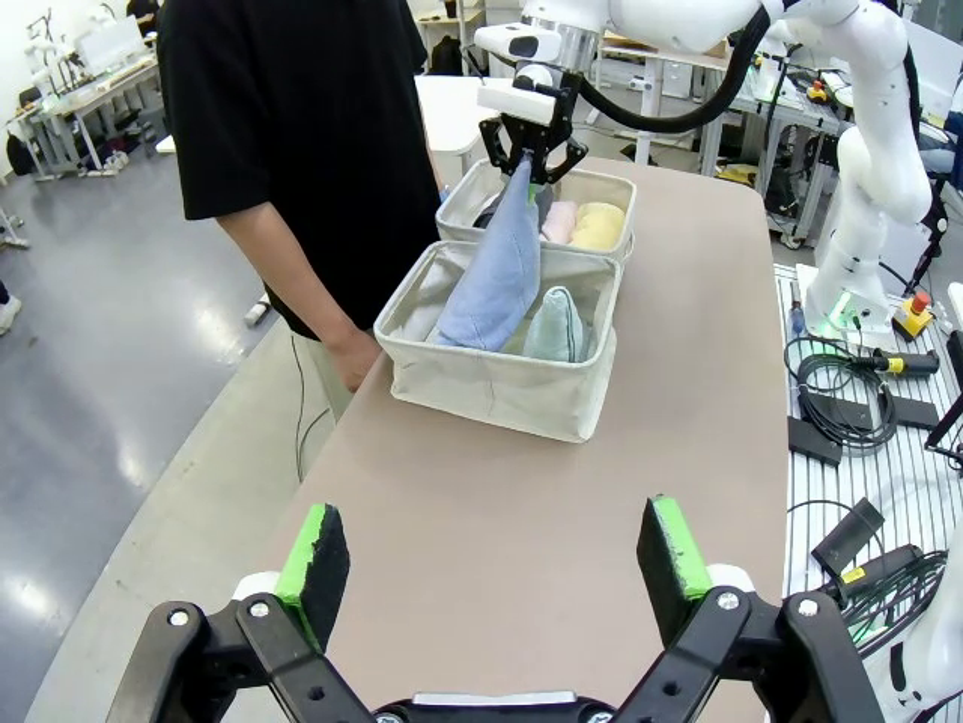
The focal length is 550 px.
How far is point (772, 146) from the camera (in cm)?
200.3
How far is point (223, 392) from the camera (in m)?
1.957
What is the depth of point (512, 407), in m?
0.673
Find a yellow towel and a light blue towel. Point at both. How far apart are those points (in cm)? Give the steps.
Yellow towel: at (599, 225), depth ≈ 83.3 cm
Light blue towel: at (492, 297), depth ≈ 63.4 cm
Offset in the image plane ≈ 22.7 cm
Depth offset = 83.3 - 63.4 = 19.9 cm
Total distance = sqrt(offset in the image plane^2 + depth offset^2) = sqrt(22.7^2 + 19.9^2) = 30.2 cm
